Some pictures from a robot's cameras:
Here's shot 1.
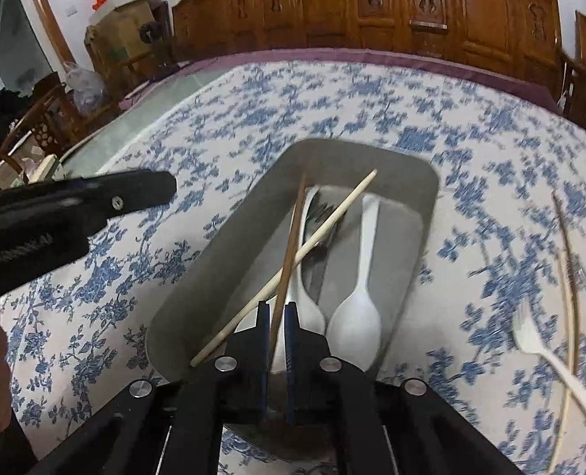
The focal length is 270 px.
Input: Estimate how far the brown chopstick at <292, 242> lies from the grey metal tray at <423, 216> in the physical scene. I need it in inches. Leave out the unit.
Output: 4.4
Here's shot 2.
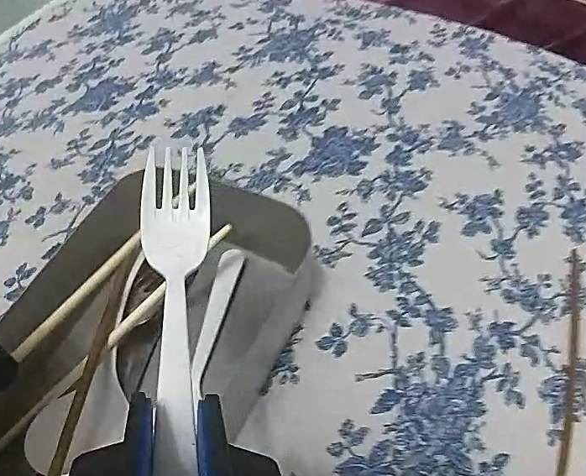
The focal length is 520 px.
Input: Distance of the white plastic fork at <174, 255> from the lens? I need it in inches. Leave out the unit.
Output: 6.7
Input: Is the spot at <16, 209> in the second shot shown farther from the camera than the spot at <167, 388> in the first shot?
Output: Yes
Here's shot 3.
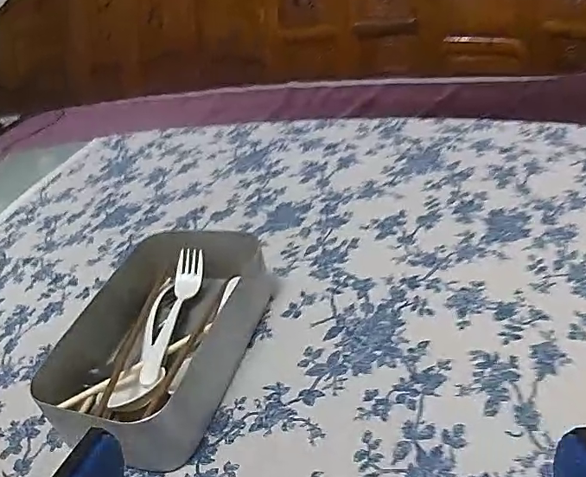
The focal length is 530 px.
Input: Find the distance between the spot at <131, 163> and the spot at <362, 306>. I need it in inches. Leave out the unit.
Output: 20.2
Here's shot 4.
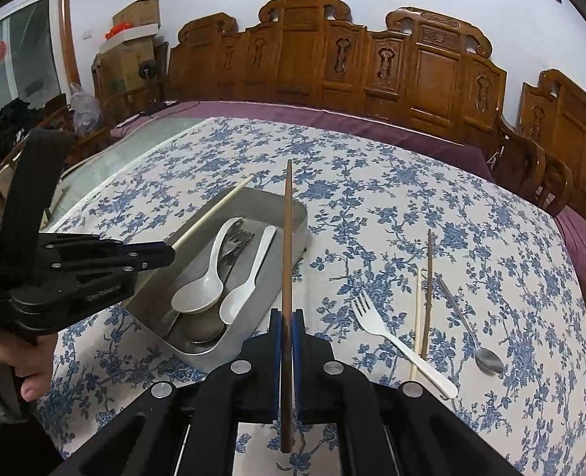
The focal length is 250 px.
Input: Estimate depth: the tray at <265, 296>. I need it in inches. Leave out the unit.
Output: 9.2
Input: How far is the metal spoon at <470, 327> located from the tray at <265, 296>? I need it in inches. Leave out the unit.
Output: 9.2
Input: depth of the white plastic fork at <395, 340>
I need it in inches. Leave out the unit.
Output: 8.6
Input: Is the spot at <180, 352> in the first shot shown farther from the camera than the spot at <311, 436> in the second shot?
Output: No
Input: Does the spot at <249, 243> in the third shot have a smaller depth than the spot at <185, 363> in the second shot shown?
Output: No
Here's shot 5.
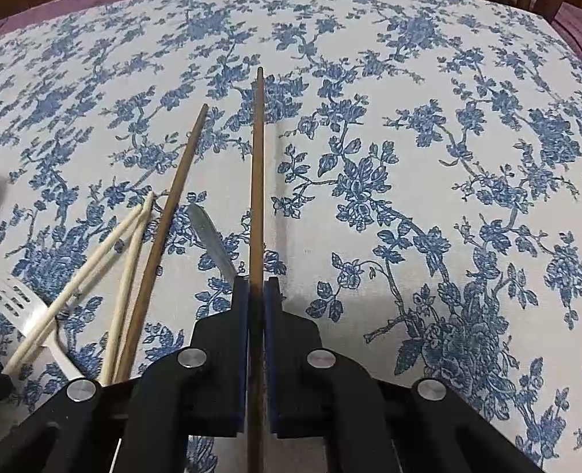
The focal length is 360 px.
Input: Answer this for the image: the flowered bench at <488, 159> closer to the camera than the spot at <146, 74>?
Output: Yes
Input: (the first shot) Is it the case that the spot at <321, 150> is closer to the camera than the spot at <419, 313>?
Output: No
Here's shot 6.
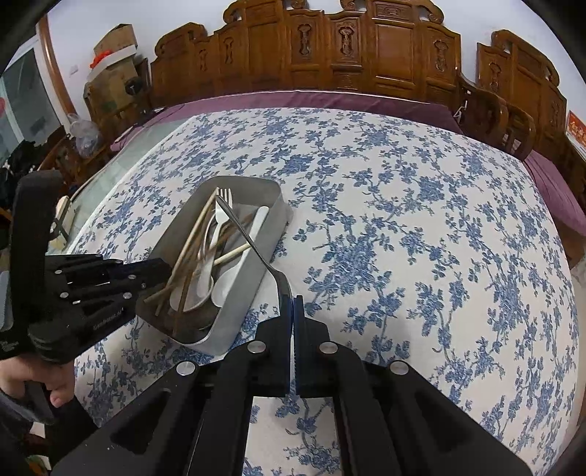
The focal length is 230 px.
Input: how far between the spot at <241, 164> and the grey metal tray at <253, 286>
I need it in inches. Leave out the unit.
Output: 10.2
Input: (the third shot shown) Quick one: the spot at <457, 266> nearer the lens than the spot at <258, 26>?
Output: Yes
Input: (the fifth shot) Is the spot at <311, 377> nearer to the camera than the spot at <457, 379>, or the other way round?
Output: spot at <311, 377>
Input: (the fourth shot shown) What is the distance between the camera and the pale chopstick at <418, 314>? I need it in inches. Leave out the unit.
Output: 9.6
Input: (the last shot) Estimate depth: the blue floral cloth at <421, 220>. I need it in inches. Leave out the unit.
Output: 10.7
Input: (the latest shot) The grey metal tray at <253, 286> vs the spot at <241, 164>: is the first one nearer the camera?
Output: Yes
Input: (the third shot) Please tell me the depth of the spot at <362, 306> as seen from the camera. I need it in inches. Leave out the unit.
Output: 16.9
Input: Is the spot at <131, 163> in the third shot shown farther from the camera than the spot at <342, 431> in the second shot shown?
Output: Yes
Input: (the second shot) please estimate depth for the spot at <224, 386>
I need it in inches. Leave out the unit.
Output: 10.3
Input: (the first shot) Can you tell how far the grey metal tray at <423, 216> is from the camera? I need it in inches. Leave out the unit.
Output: 8.1
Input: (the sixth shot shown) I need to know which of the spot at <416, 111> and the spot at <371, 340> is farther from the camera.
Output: spot at <416, 111>
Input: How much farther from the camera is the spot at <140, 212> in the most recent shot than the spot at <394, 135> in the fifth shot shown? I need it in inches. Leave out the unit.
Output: 5.6
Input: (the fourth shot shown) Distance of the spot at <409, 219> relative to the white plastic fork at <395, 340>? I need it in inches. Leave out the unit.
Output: 8.1
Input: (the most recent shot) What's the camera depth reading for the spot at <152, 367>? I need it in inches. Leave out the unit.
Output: 7.8
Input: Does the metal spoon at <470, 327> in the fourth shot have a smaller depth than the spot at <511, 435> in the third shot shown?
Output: Yes
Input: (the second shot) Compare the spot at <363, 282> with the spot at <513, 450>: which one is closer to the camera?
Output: spot at <513, 450>
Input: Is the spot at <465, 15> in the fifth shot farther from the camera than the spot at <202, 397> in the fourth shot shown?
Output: Yes
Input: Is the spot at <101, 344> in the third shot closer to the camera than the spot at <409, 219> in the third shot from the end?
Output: No
